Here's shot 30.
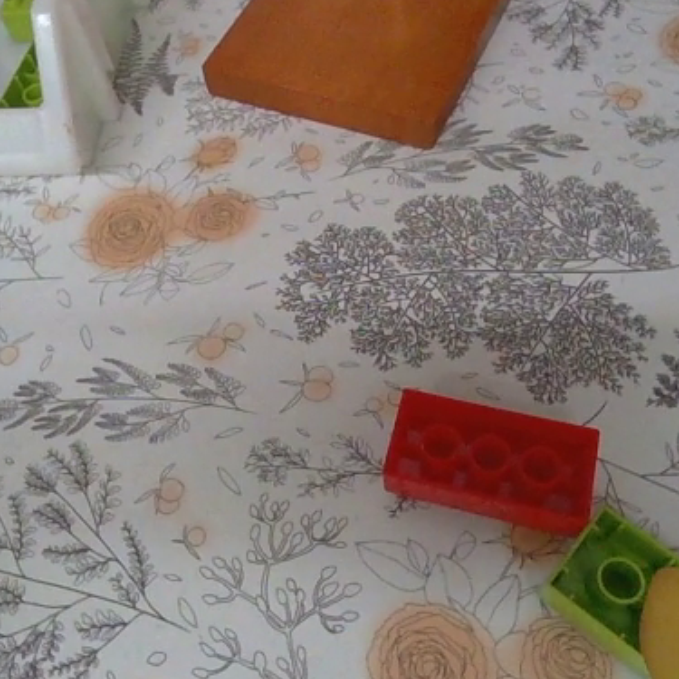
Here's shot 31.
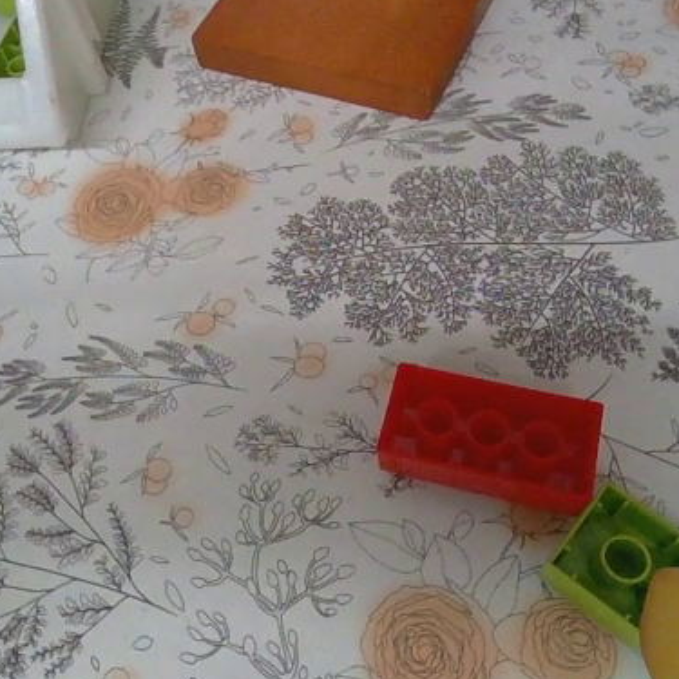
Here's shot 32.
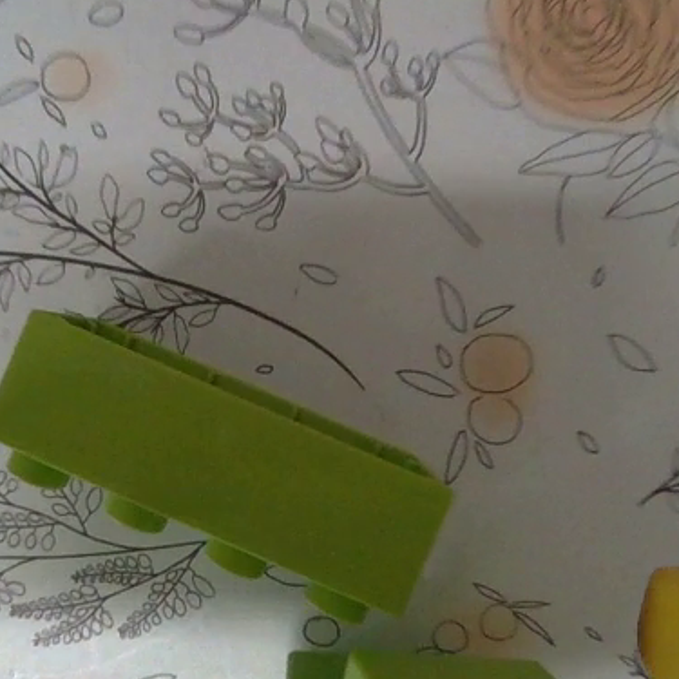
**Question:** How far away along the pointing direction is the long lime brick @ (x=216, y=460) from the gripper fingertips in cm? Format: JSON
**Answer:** {"result_cm": 1.1}

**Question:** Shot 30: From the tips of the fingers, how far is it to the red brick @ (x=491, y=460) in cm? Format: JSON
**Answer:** {"result_cm": 15.0}

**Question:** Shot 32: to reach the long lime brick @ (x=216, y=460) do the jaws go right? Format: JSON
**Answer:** {"result": false}

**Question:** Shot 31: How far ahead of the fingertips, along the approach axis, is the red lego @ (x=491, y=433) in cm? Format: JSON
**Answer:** {"result_cm": 11.7}

